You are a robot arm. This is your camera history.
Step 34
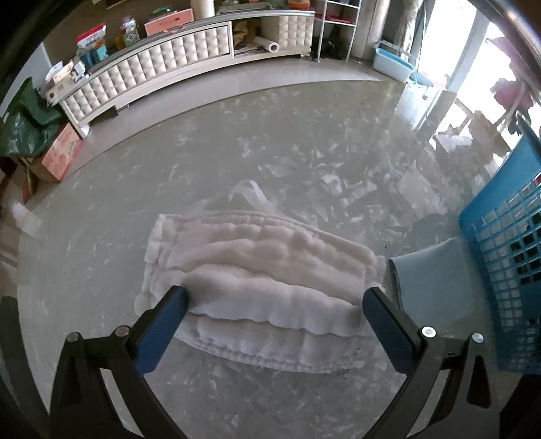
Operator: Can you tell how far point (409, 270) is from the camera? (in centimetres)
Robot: 13.0 cm
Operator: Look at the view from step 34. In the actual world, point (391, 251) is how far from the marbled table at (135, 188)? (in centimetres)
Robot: 22.9 cm
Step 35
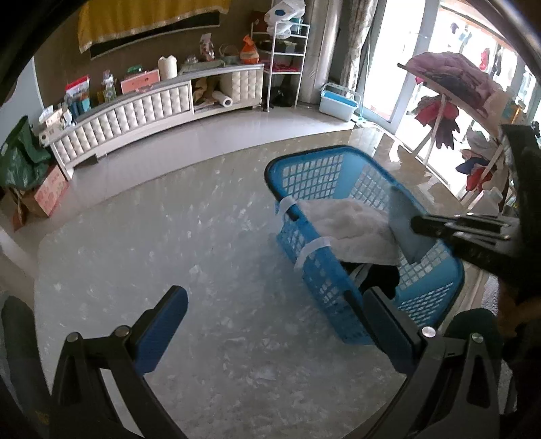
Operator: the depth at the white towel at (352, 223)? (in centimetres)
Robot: 23.0 cm
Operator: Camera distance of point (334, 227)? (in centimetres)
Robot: 23.2 cm
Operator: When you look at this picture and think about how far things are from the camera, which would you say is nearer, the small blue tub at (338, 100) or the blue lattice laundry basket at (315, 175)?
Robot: the blue lattice laundry basket
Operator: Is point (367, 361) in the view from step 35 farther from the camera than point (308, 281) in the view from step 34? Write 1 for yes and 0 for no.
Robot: 1
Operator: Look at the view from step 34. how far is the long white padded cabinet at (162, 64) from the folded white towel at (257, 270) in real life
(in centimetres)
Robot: 134.9 cm
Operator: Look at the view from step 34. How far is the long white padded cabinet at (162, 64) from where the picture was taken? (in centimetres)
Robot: 79.8 cm
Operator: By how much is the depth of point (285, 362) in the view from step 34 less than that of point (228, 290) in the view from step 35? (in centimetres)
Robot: 18.0 cm
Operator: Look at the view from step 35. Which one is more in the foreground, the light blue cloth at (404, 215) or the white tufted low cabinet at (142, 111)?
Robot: the light blue cloth
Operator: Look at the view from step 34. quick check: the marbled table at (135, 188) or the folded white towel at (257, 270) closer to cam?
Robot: the folded white towel
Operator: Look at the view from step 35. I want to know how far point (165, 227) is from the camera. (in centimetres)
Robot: 33.6 cm
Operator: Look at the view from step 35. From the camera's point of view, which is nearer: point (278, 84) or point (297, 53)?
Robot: point (297, 53)
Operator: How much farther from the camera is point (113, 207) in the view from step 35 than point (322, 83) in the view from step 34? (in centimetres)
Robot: 11.0 cm
